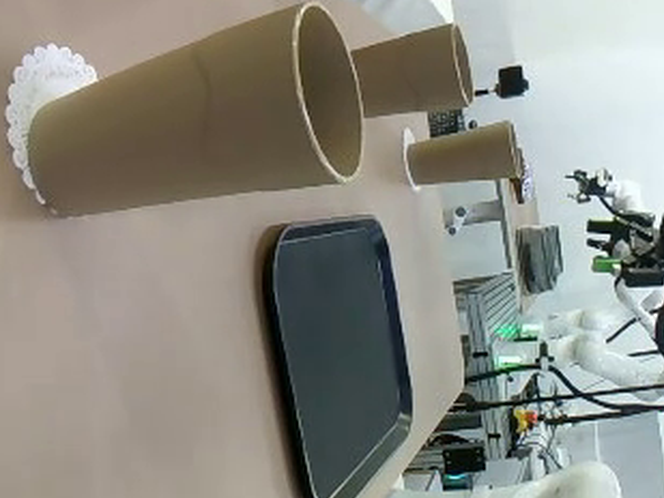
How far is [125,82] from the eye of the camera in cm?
36.2

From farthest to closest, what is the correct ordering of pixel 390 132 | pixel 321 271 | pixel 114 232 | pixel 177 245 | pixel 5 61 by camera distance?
pixel 390 132 > pixel 321 271 > pixel 177 245 > pixel 114 232 > pixel 5 61

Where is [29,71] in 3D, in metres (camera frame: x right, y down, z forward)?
(-0.163, -0.098, 0.393)

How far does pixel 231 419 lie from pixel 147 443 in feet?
0.360

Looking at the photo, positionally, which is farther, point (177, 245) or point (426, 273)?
point (426, 273)

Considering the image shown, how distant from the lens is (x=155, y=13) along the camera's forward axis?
536 mm

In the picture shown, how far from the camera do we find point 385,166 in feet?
3.690

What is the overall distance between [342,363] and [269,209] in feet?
0.675

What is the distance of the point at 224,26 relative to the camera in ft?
2.108

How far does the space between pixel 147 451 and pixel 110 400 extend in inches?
1.77

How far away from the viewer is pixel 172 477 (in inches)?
18.49

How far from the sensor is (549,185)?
12.898 ft

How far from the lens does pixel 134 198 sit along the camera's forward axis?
15.08 inches

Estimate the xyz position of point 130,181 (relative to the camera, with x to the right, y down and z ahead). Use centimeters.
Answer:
(-9.8, -3.4, 37.0)

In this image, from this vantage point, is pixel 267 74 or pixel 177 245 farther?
pixel 177 245

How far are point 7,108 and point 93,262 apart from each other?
10.2 cm

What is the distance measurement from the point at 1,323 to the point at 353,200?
2.051ft

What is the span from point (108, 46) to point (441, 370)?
95.3 centimetres

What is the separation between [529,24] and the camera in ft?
12.728

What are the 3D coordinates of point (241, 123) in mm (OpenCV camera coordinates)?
(-39, -54, 332)

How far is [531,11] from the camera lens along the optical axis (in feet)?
12.703

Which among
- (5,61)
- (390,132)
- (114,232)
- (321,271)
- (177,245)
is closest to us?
(5,61)

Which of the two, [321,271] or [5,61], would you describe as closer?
[5,61]
